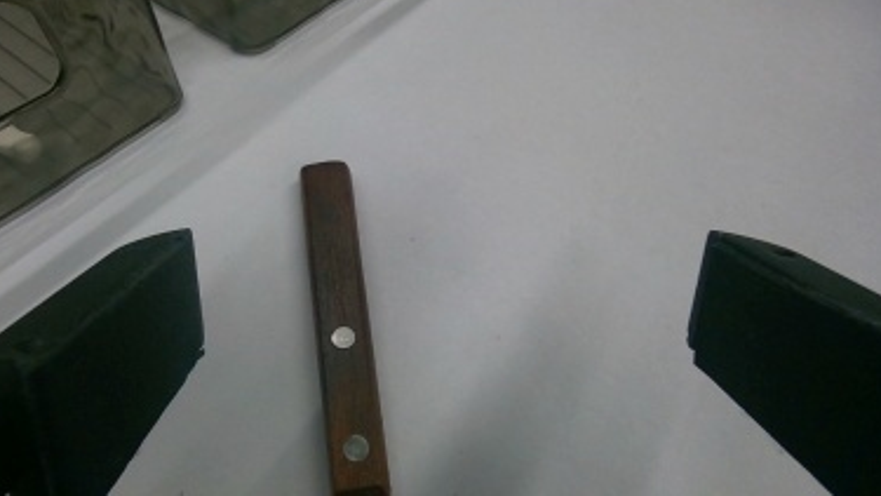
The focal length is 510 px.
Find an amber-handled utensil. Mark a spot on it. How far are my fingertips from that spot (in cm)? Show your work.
Where the fingertips would meet: at (440, 247), depth ≈ 11.4 cm
Amber-handled utensil: at (353, 419), depth ≈ 12.1 cm
Ahead = object depth − fingertip depth = 12.1 − 11.4 = 0.7 cm
Right of the fingertips ≈ -2.0 cm
Down from the fingertips ≈ 4.2 cm
Distance = √(ahead² + right² + down²) = √(0.7² + (-2.0)² + 4.2²) = 4.7 cm
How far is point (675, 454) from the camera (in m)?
0.128
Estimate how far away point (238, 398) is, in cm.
13.2
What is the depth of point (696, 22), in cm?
23.9
